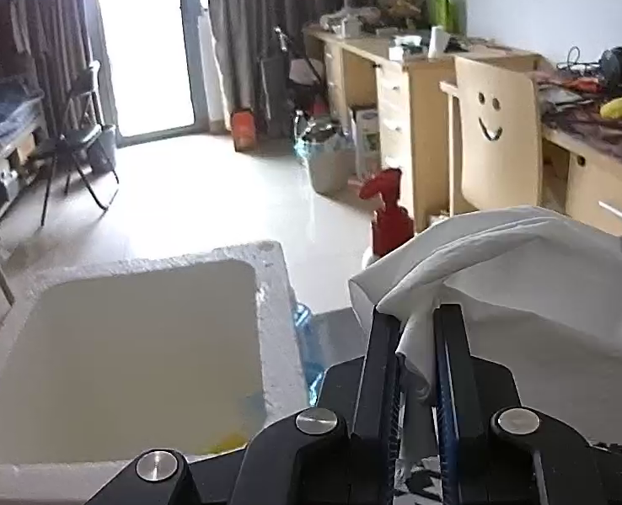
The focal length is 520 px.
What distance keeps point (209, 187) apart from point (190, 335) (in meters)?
2.627

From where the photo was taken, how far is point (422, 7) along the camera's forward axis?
259.2 centimetres

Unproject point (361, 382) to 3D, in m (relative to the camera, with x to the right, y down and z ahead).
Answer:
(0.009, 0.026, 0.099)

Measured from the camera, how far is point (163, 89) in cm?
363.0

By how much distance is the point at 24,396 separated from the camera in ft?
0.795

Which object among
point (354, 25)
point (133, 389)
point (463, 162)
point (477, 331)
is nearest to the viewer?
point (477, 331)

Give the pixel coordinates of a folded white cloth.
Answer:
(521,300)

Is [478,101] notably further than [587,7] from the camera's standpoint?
No

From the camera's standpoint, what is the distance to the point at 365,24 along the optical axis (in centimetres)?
266.9

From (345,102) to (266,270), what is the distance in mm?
2434

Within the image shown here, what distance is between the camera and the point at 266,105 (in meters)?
3.301

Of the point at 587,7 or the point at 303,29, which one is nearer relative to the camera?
the point at 587,7

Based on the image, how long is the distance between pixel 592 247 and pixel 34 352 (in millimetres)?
283

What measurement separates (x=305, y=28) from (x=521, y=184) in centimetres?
256.2

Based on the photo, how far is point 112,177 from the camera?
314.2 cm

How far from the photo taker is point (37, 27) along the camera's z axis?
2.914 meters

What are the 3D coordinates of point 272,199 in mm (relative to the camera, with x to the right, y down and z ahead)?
(-197, -263, 2640)

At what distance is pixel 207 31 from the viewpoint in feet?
11.411

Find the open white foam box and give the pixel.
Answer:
(133,358)
